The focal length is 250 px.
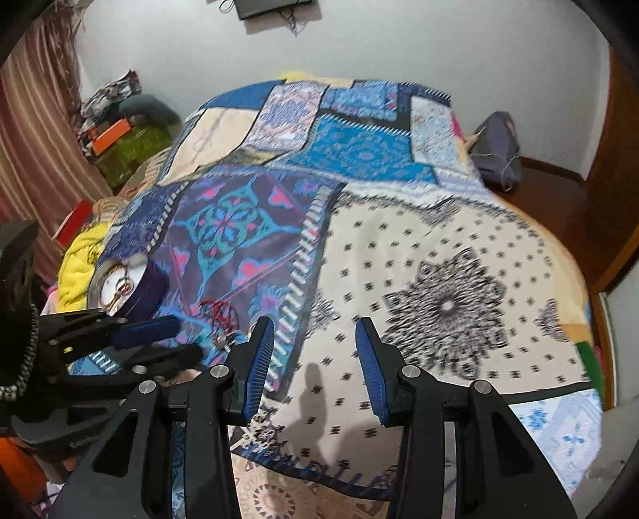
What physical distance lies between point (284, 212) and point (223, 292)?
0.317 ft

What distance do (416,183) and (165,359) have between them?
0.348m

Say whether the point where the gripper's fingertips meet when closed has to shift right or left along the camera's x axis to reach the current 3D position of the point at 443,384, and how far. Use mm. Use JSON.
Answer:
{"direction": "right", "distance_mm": 45}

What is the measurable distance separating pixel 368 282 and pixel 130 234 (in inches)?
12.55

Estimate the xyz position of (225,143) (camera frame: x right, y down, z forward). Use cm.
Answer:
(-21.5, -30.0, 53.8)

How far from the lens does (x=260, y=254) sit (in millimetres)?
220

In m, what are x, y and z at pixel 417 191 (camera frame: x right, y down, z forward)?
(0.138, -0.094, 0.288)

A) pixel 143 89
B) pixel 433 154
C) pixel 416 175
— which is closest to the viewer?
pixel 416 175

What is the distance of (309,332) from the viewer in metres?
0.185

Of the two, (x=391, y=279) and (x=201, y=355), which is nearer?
(x=201, y=355)

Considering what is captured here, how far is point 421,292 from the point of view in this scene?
16.8 centimetres

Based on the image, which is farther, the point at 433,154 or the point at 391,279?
the point at 433,154

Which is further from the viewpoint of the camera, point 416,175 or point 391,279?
point 416,175

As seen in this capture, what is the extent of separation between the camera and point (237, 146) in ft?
1.743

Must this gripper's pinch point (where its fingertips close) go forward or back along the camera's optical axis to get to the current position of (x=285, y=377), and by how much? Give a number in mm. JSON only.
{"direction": "forward", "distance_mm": 37}

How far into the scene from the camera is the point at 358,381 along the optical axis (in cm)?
14.4

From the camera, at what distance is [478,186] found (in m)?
0.343

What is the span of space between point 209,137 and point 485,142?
1.275 meters

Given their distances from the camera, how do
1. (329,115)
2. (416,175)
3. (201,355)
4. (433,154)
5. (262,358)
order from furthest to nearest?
(329,115) → (433,154) → (416,175) → (201,355) → (262,358)

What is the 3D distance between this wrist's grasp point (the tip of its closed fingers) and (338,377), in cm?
5.2

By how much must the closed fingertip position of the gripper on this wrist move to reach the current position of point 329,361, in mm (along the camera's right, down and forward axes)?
(12, 34, 39)

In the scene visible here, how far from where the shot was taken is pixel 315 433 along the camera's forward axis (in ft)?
0.405

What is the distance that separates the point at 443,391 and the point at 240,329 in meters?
0.165

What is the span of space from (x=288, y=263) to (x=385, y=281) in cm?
8.3

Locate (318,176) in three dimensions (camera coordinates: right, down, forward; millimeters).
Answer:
(10, -114, 306)

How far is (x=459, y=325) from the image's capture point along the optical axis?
0.420 feet

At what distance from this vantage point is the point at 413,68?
2.971ft
